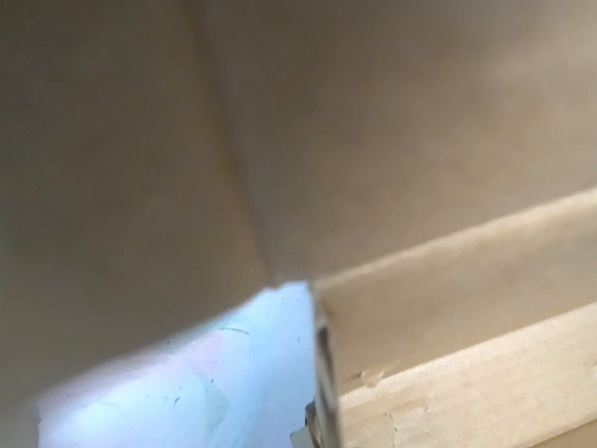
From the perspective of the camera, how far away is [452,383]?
190 mm

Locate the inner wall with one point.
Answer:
[393, 417]

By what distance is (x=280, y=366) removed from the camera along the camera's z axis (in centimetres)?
24.2

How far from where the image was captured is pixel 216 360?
0.251 meters

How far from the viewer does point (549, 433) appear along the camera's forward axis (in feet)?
0.636

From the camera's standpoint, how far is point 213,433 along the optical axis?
0.224m

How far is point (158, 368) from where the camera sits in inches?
9.97
